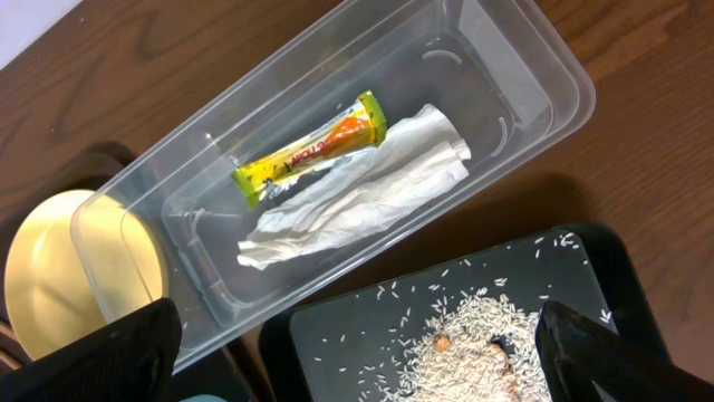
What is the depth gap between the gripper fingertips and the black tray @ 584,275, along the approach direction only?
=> Roughly 5.9 in ahead of the tips.
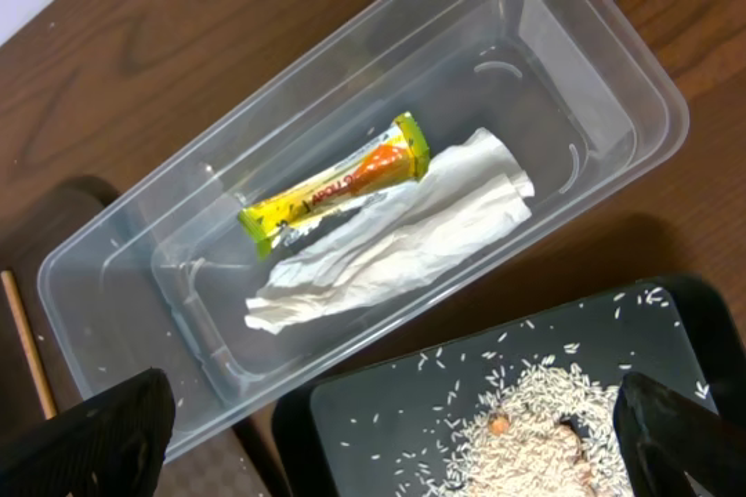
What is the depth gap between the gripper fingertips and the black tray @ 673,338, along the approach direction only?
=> Roughly 5.9 in ahead of the tips.
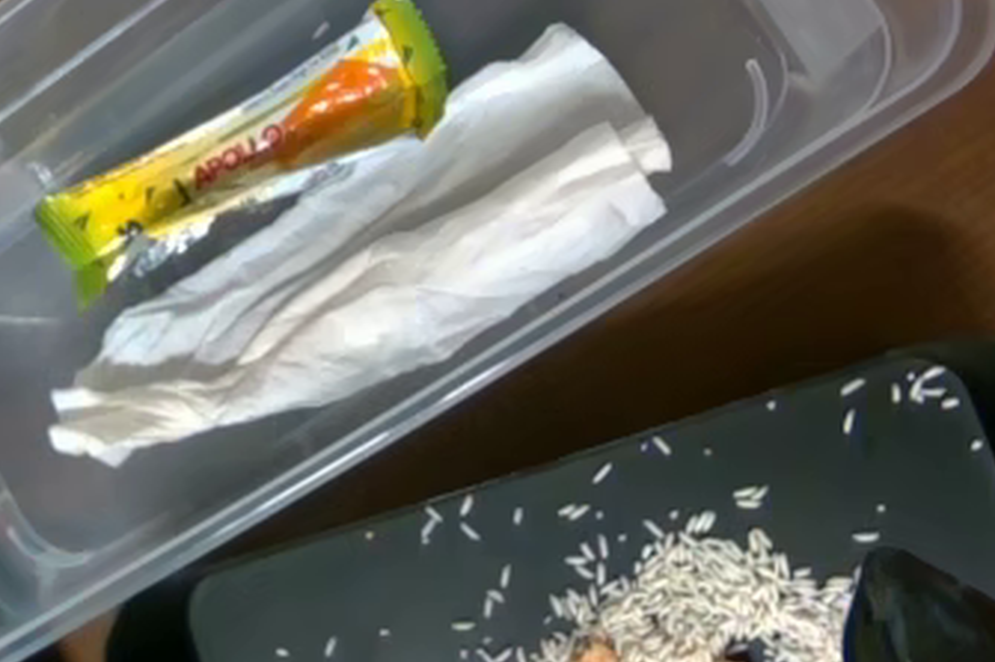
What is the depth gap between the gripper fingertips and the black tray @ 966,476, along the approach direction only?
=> Roughly 6.0 in ahead of the tips.
